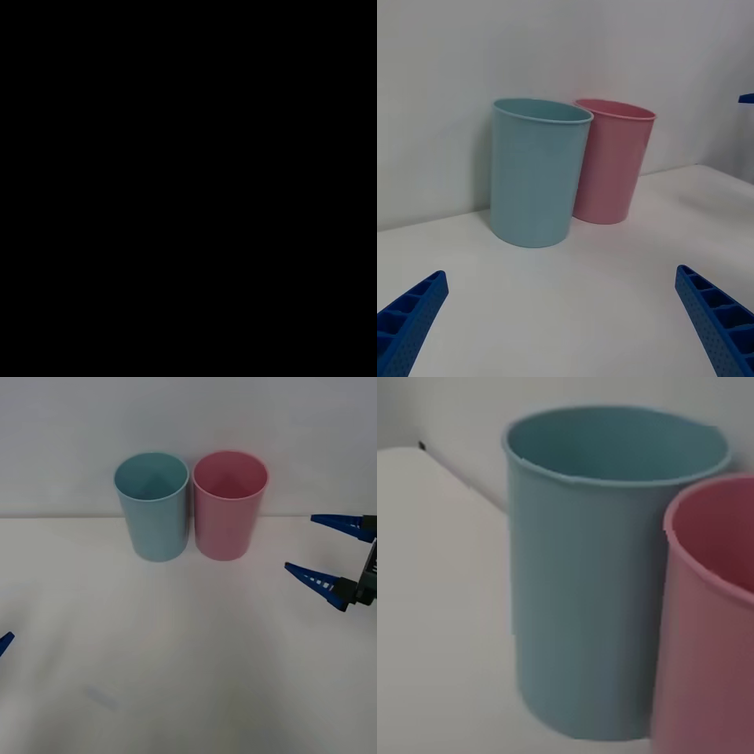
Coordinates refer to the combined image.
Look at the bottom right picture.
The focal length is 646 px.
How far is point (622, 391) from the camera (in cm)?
58.6
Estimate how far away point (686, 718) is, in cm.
34.9
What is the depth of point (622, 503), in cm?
39.1
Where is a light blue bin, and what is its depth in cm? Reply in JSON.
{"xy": [588, 580], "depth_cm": 42.5}
